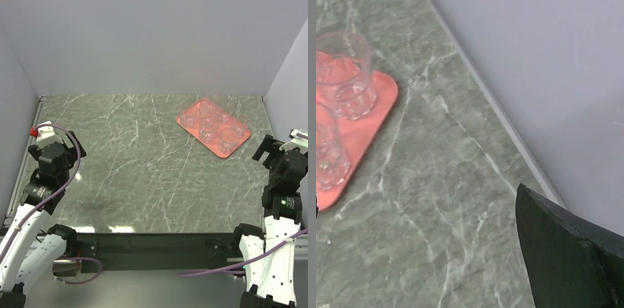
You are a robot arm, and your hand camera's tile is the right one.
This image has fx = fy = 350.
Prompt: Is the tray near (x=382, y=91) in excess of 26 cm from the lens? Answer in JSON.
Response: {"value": true}

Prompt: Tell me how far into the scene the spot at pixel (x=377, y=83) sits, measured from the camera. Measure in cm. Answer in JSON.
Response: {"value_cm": 48.9}

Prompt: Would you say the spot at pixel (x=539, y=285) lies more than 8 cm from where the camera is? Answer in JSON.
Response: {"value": true}

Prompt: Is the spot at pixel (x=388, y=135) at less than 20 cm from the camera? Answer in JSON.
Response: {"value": false}

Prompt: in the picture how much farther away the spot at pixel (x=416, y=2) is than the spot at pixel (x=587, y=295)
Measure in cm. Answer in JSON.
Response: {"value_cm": 48.8}

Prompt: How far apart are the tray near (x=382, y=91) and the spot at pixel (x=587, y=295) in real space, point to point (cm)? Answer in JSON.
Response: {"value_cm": 44.3}

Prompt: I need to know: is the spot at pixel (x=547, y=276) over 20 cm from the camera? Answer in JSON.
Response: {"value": false}

